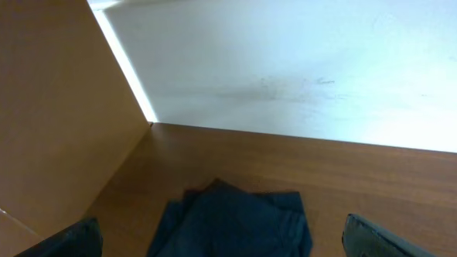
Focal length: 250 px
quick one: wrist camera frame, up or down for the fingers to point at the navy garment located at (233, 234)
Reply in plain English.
Should be down.
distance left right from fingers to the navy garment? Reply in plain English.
About 17 mm right.
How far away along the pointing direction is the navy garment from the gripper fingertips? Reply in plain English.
274 mm along the approach axis.
